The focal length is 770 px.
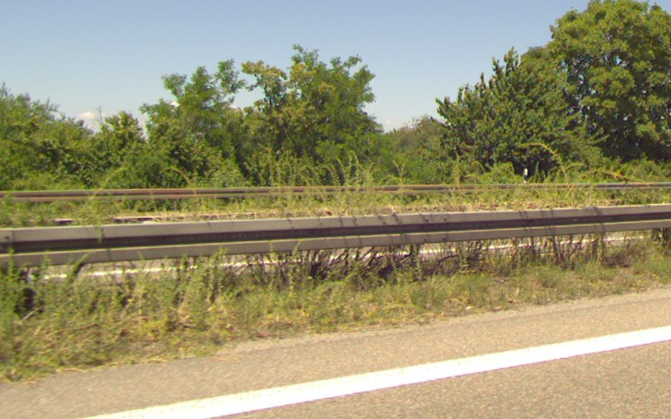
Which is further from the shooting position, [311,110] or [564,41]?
[564,41]

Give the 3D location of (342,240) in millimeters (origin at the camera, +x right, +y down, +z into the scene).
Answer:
(82, 279, 7574)

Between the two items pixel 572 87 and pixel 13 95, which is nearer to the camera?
pixel 13 95

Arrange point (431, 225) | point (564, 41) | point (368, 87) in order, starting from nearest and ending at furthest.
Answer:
1. point (431, 225)
2. point (368, 87)
3. point (564, 41)

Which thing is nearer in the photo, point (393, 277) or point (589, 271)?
point (393, 277)

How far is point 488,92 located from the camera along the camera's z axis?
123ft

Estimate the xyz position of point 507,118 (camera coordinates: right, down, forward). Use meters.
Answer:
(8.28, -4.20, 36.22)

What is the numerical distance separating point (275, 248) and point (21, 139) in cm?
2584

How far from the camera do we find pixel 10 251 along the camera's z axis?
635cm

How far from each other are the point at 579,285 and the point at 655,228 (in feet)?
9.11

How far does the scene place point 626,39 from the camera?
3982cm

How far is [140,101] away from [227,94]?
3951 mm

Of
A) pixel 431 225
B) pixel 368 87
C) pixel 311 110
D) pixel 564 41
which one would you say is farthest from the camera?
pixel 564 41

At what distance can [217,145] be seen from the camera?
3460cm

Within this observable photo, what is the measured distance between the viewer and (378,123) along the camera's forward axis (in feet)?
124

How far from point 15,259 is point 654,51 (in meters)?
44.2

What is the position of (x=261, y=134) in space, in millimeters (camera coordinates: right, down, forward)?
(-3418, -3433, 36530)

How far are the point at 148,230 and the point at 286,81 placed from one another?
28124mm

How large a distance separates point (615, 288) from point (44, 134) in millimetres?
25960

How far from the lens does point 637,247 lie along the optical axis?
9.45 meters

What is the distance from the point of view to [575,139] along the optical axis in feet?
133

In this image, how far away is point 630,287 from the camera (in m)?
7.81

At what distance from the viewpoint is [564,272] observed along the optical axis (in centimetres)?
807
